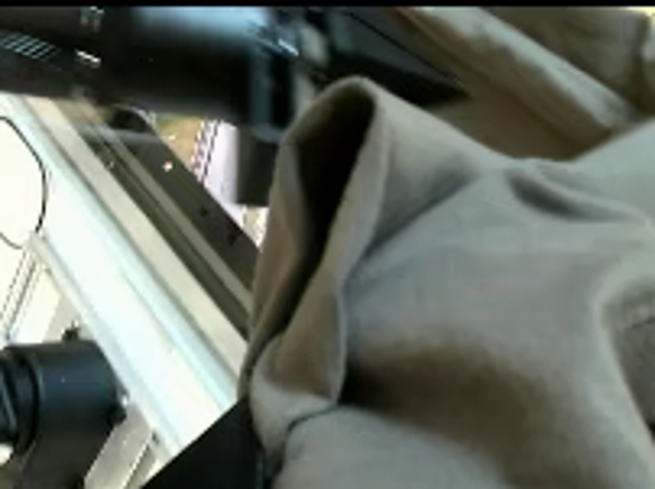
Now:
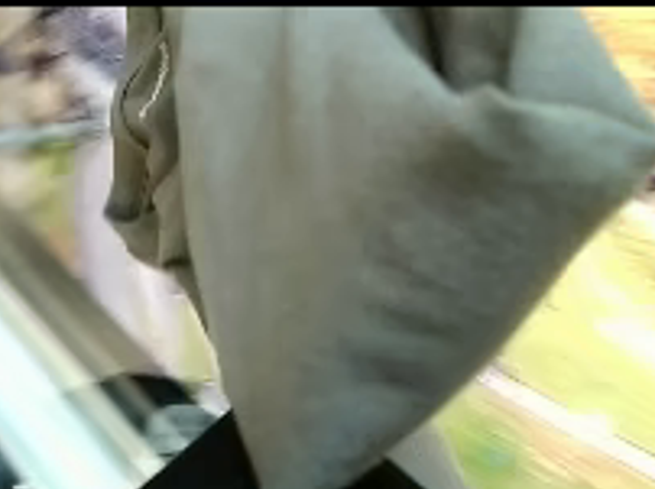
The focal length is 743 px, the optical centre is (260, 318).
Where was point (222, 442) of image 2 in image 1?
on the gripper
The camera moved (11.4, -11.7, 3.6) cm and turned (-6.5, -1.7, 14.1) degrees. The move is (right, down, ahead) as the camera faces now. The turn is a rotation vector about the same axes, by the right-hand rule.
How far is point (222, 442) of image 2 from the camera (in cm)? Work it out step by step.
Match in image 1: it moves with the camera, so can't triangulate
Estimated depth ~ 13.2 cm
